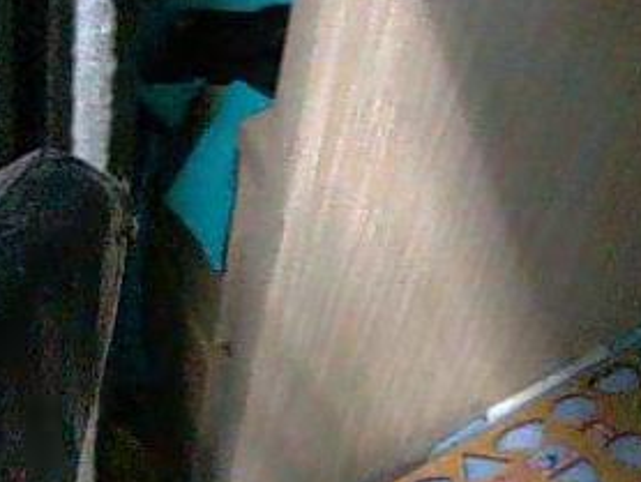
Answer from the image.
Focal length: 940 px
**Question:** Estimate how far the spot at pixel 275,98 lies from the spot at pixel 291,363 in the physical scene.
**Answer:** 17.2 cm.

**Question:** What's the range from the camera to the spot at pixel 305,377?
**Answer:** 55.3 cm.

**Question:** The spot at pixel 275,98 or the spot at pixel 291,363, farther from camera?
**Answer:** The spot at pixel 291,363.

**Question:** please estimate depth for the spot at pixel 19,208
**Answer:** 8.3 cm.

